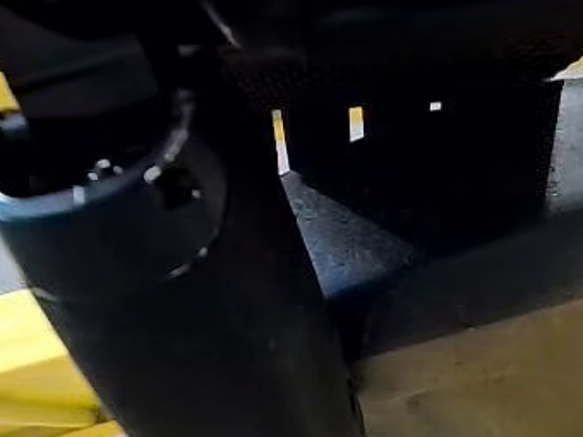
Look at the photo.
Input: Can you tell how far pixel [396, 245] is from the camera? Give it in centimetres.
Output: 7.6 cm or so.
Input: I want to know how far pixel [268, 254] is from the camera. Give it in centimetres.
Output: Estimated at 6.2 cm.
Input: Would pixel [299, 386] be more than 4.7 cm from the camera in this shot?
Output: yes
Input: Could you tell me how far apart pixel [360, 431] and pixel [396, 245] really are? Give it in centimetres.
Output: About 3.0 cm, straight-line.
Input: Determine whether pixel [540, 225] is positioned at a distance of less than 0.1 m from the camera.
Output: yes
